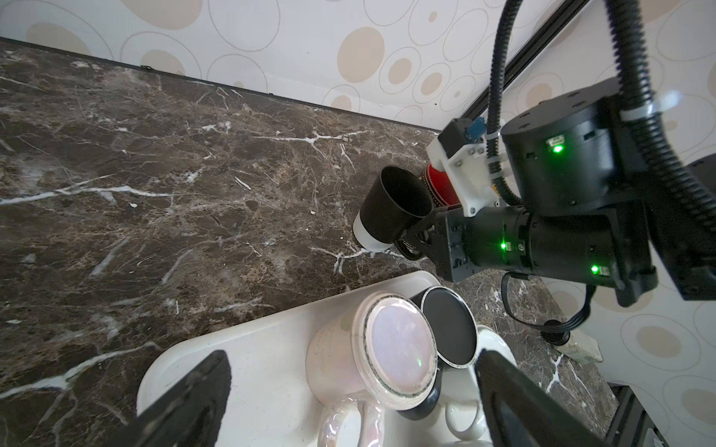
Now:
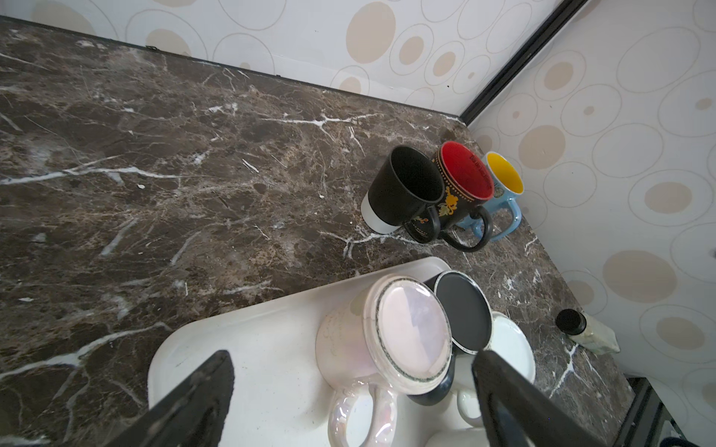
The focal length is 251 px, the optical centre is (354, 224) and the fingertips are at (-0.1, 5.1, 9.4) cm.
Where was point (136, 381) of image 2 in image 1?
[124, 403]
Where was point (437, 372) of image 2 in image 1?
[423, 387]
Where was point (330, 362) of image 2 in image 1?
[319, 379]
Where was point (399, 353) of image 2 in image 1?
[386, 370]
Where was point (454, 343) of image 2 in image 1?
[440, 357]
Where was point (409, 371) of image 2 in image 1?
[395, 387]
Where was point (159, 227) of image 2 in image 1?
[150, 245]
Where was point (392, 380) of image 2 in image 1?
[379, 396]
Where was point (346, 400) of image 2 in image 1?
[336, 416]
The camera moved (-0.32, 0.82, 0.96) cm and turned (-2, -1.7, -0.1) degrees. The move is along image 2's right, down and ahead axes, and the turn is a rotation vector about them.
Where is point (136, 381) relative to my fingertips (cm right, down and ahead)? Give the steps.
In image 1: (124, 403)
Lens distortion: small
Corrected for the turn = (124, 403) rotated by (2, 1.7, 0.1) degrees = (142, 385)
Disparity in x = 142 - 136 = 6 px, too small to triangulate
Estimated depth ≈ 19.8 cm
Right of the camera ≈ -17.4 cm
Down from the camera ≈ 11.7 cm
Offset = (right, down, depth) - fingertips = (-17.4, 11.7, 19.8) - (-0.1, 5.1, 9.4) = (-17.3, 6.6, 10.4) cm
Would the fingertips close on that exact spot? no
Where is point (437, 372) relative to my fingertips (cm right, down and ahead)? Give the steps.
In image 1: (423, 387)
Lens distortion: small
Corrected for the turn = (423, 387) rotated by (2, 1.7, 0.1) degrees = (429, 376)
Disparity in x = 429 - 437 = -8 px, too small to triangulate
Estimated depth ≈ 18.5 cm
Right of the camera ≈ 6.1 cm
Down from the camera ≈ 10.3 cm
Offset = (right, down, depth) - fingertips = (6.1, 10.3, 18.5) - (-0.1, 5.1, 9.4) = (6.2, 5.2, 9.1) cm
Would the fingertips close on that exact spot? no
